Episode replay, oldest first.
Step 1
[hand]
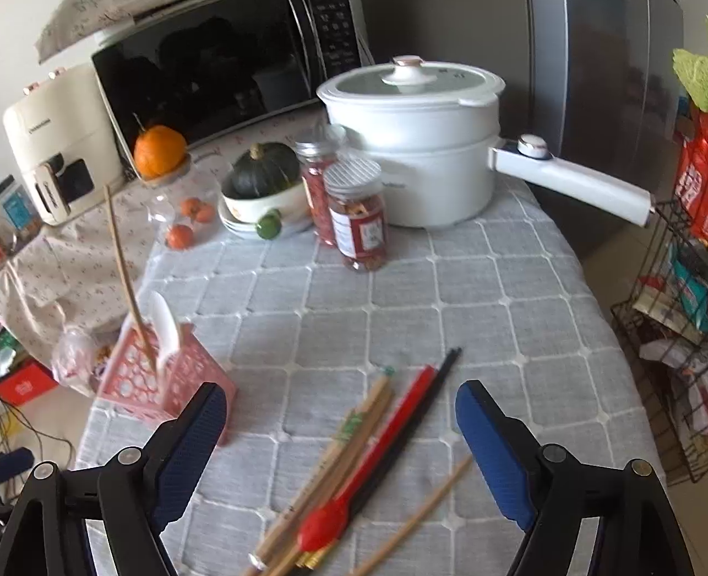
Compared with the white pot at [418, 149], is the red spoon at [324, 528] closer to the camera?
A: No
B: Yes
B
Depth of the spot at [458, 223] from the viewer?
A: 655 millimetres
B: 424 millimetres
B
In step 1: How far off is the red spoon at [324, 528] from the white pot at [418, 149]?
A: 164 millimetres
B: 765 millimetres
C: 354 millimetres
C
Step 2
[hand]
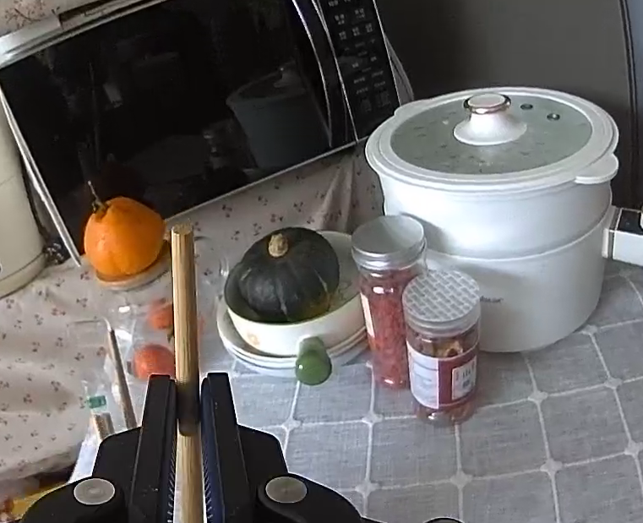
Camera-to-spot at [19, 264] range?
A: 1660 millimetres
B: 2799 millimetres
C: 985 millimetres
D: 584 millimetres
D
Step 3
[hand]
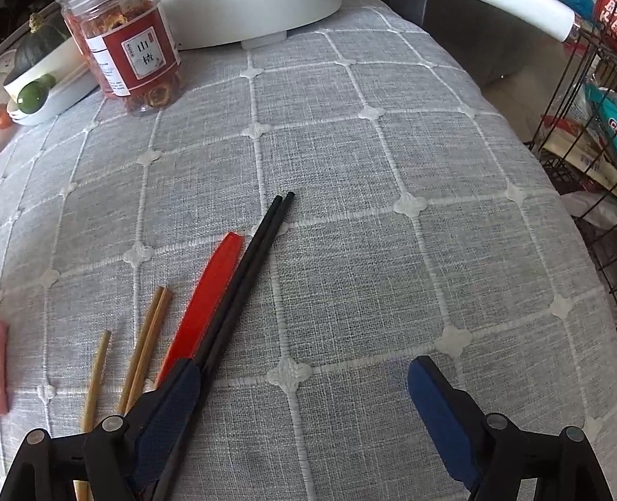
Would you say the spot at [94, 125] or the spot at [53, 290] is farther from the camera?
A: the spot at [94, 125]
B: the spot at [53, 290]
A
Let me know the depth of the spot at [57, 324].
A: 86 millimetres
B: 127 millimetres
B
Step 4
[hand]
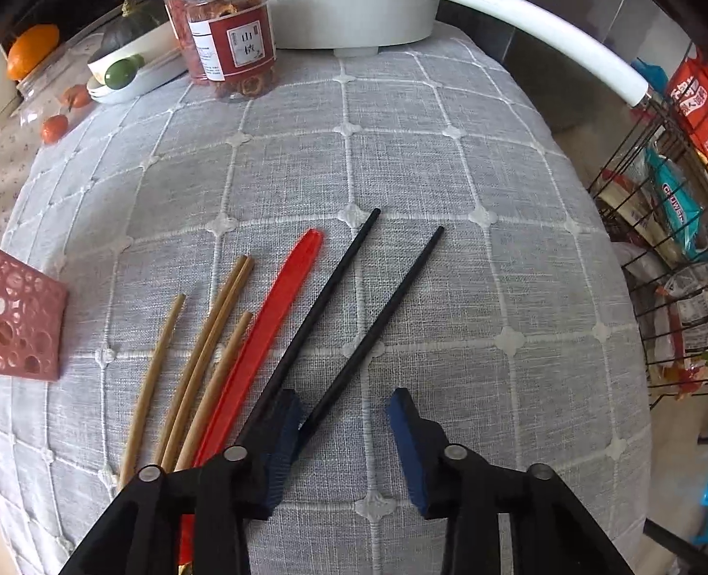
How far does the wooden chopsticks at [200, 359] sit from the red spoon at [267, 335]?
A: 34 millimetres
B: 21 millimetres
A
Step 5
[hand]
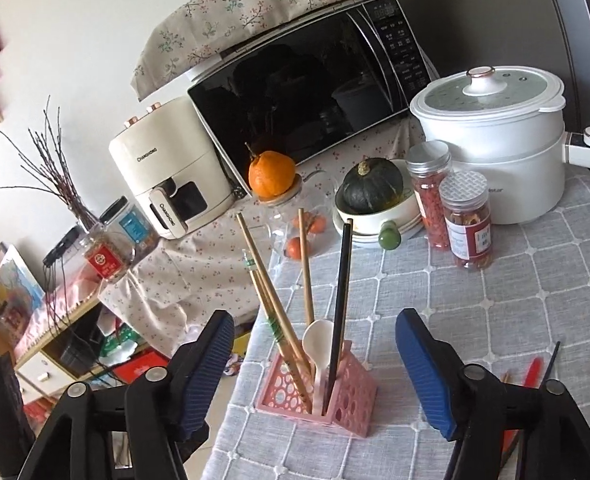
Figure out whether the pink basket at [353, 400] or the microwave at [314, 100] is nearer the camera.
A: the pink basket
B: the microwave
A
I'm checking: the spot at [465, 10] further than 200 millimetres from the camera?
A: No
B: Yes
B
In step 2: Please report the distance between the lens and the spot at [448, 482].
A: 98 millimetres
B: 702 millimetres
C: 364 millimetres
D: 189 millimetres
C
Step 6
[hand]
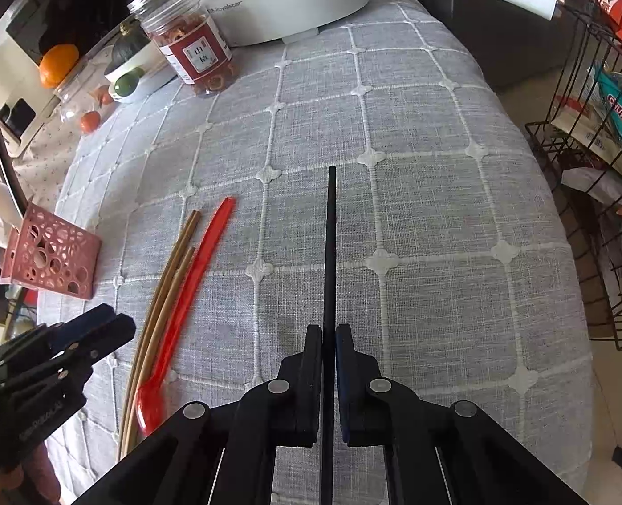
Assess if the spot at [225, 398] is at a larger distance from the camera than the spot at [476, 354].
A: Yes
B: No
A
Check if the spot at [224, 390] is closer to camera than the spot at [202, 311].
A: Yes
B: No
A
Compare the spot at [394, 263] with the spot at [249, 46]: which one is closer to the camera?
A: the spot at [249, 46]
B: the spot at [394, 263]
B
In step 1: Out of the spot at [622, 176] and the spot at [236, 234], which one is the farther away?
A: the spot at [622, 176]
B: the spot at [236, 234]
A
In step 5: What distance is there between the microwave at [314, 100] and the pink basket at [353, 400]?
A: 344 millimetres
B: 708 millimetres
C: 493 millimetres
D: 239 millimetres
C
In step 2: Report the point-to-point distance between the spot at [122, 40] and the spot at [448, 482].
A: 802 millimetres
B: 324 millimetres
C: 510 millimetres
C
